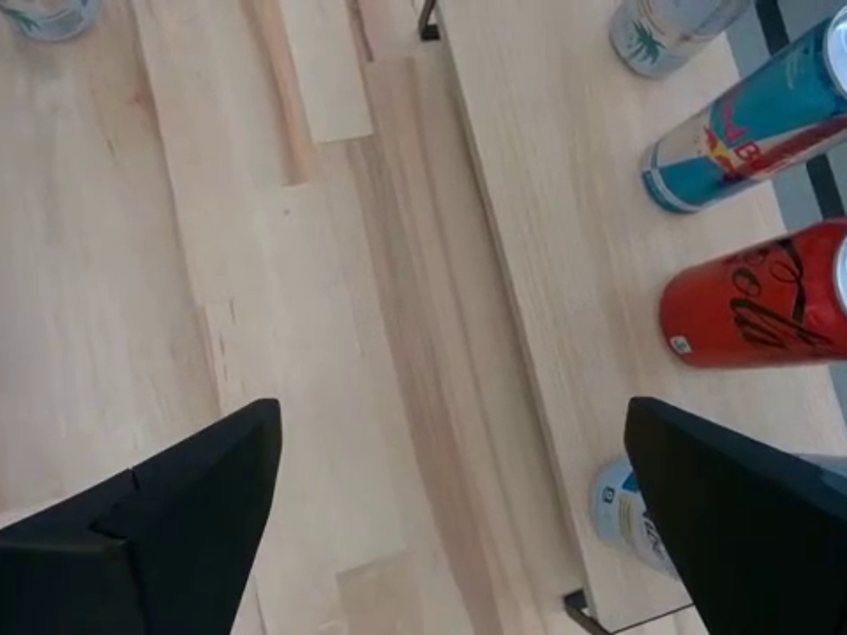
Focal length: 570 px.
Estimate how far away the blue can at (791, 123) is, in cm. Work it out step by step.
Real span ~ 4.8 cm
Opposite edges: (764, 65), (807, 157)
Span in the image = sqrt((807 - 764)**2 + (157 - 65)**2) = 102 px
Distance from the camera = focal length * real span / span in the image = 570 * 4.8 / 102 = 26.8 cm
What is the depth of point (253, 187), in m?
0.37
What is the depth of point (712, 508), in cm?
8.2
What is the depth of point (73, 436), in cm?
33.0
